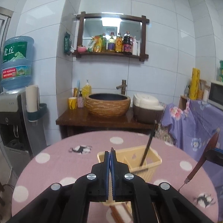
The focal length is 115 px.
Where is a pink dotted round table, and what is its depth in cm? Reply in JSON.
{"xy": [57, 167], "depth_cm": 39.0}
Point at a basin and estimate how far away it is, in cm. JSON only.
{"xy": [108, 106], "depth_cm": 80.6}
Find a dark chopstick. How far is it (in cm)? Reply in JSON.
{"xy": [149, 143], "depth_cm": 29.0}
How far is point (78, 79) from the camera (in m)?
1.11
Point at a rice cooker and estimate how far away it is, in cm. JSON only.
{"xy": [147, 108], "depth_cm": 75.6}
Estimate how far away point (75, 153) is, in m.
0.48
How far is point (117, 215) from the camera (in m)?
0.24
